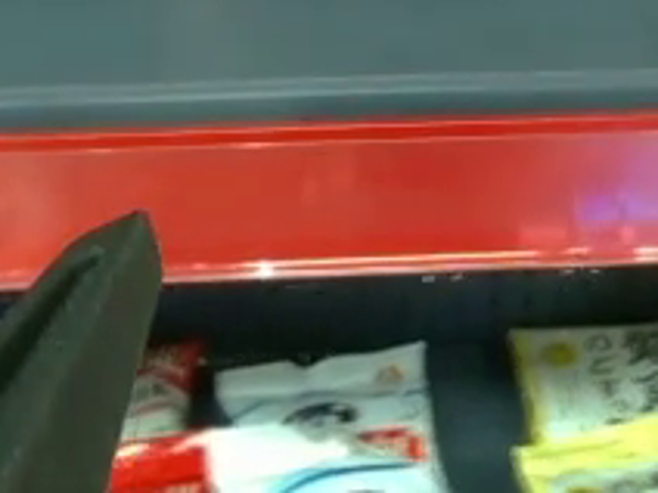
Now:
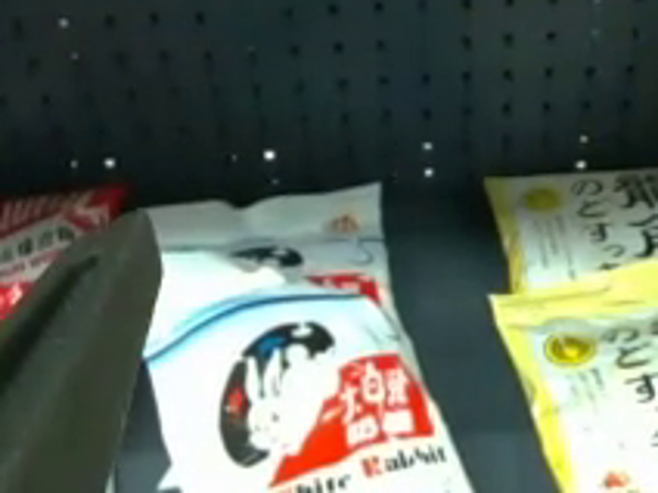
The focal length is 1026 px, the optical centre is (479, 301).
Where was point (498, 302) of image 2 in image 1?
[522, 454]
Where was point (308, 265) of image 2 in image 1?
[363, 420]
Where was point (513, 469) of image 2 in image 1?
out of view
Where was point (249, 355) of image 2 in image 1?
out of view
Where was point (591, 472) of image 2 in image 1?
out of view
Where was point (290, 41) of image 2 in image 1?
hidden
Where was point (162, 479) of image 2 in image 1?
out of view
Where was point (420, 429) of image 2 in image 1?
out of view
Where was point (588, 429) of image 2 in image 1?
out of view
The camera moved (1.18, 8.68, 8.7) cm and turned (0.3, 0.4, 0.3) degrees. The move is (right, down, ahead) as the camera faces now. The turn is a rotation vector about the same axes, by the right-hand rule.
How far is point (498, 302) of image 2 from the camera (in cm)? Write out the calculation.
In image 1: (522, 454)
Lens distortion: small
With the camera's turn undone = (522, 454) rotated by (-0.3, -0.4, -0.3) degrees = (516, 459)
Parallax in y = 459 − 302 = 157 px
Pixels from centre = 459 − 301 = 158 px
Depth = (focal length × move down − pixels from centre × move ahead) ÷ parallax = (1026 × 8.68 − 158 × 8.7) ÷ 157 = (8905.68 − 1374.6) ÷ 157 = 7531.08 ÷ 157 = 48.0 cm
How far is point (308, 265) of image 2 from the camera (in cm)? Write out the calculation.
In image 1: (363, 420)
Lens distortion: small
With the camera's turn undone = (363, 420) rotated by (-0.3, -0.4, -0.3) degrees = (356, 426)
Parallax in y = 426 − 265 = 161 px
Pixels from centre = 426 − 301 = 125 px
Depth = (focal length × move down − pixels from centre × move ahead) ÷ parallax = (1026 × 8.68 − 125 × 8.7) ÷ 161 = (8905.68 − 1087.5) ÷ 161 = 7818.18 ÷ 161 = 48.6 cm
